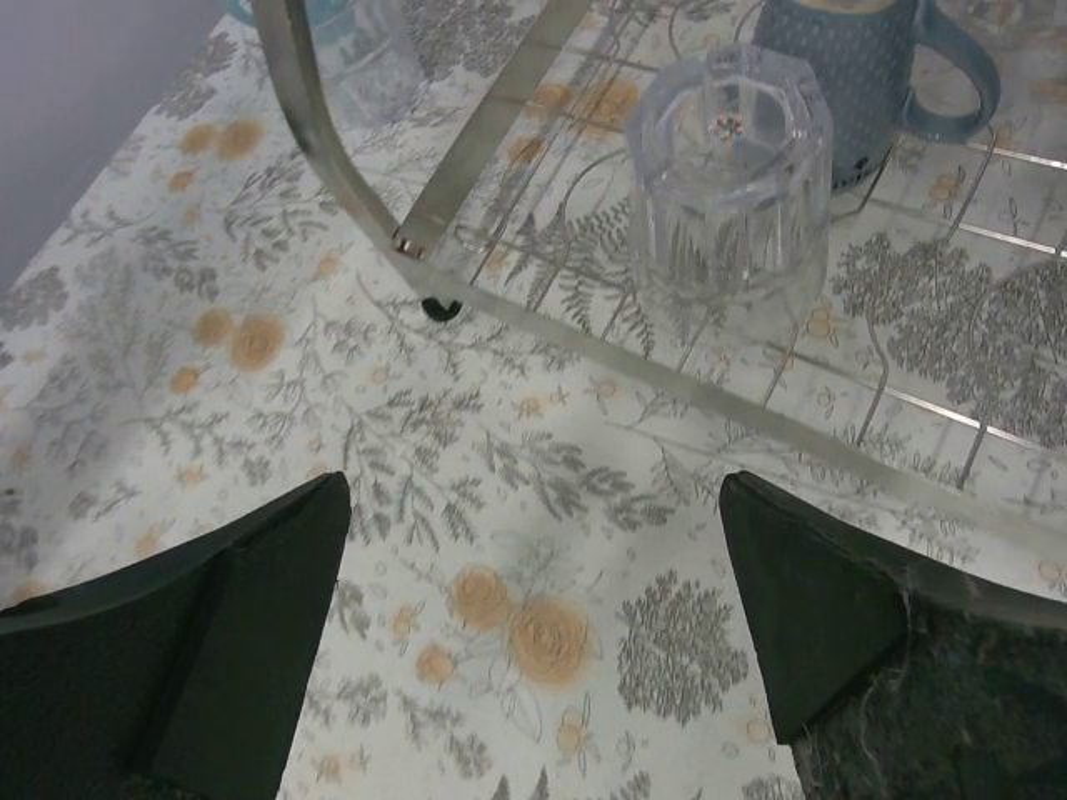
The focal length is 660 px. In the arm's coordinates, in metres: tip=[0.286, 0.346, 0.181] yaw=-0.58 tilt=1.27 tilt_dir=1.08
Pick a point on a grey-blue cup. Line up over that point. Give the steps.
Grey-blue cup: pixel (857, 42)
Where the gripper would land: (641, 582)
Offset right in the image ≈ 0.103 m
Offset up in the image ≈ 0.167 m
Image right, in the arm's axes = (cos(yaw), sin(yaw)) = (cos(-0.58), sin(-0.58)) = (0.836, -0.548)
Image up, in the arm's axes = (-sin(yaw), cos(yaw)) = (0.548, 0.836)
Move = offset right * image right + offset up * image up = 0.103 * (0.836, -0.548) + 0.167 * (0.548, 0.836) = (0.178, 0.083) m
New position = tip + move = (0.286, 0.346) + (0.178, 0.083) = (0.464, 0.429) m
Length of the move = sqrt(0.178^2 + 0.083^2) = 0.196 m
Already lined up (within 0.02 m)? 0.196 >= 0.02, so no
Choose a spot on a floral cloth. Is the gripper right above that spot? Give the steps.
Floral cloth: pixel (212, 345)
Where the gripper would land: (641, 582)
Offset right in the image ≈ -0.269 m
Offset up in the image ≈ 0.156 m
Image right, in the arm's axes = (cos(yaw), sin(yaw)) = (cos(-0.58), sin(-0.58)) = (0.836, -0.548)
Image up, in the arm's axes = (-sin(yaw), cos(yaw)) = (0.548, 0.836)
Move = offset right * image right + offset up * image up = -0.269 * (0.836, -0.548) + 0.156 * (0.548, 0.836) = (-0.139, 0.278) m
New position = tip + move = (0.286, 0.346) + (-0.139, 0.278) = (0.147, 0.624) m
Length of the move = sqrt((-0.139)^2 + 0.278^2) = 0.311 m
Lined up (within 0.02 m)? 0.311 >= 0.02, so no
